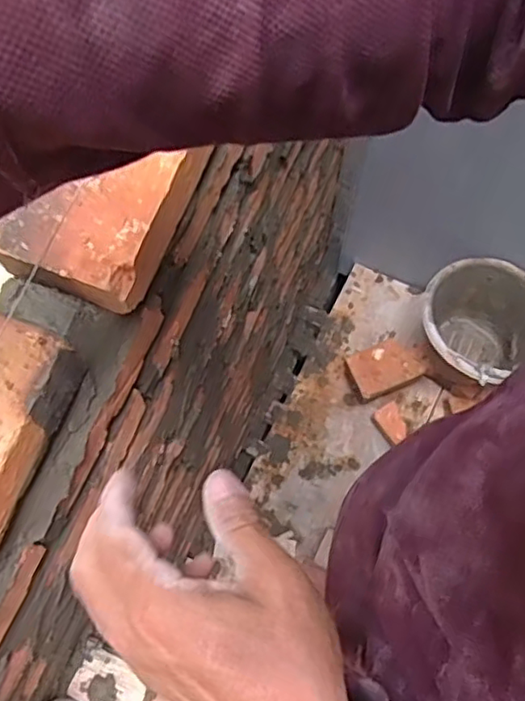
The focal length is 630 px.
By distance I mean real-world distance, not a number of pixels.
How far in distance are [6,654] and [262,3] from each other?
452 millimetres

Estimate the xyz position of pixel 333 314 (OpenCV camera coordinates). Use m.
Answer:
(0.165, -0.065, 1.468)

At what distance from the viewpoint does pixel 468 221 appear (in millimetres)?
1247

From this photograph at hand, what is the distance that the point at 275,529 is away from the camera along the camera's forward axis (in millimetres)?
1284

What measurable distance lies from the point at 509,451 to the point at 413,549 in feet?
0.221

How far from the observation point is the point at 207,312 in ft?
2.219

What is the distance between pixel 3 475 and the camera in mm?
362

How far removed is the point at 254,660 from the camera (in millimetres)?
234

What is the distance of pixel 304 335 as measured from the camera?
56.73 inches

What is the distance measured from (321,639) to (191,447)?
0.616 m

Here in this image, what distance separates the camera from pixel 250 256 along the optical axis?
77.0cm

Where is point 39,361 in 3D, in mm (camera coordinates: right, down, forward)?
(-131, 11, 381)

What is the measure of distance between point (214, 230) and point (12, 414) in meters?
0.284

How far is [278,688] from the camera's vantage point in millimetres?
229

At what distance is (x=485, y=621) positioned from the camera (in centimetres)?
23.1

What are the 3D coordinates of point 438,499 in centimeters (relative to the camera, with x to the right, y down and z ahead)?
(8.9, 7.7, 30.9)
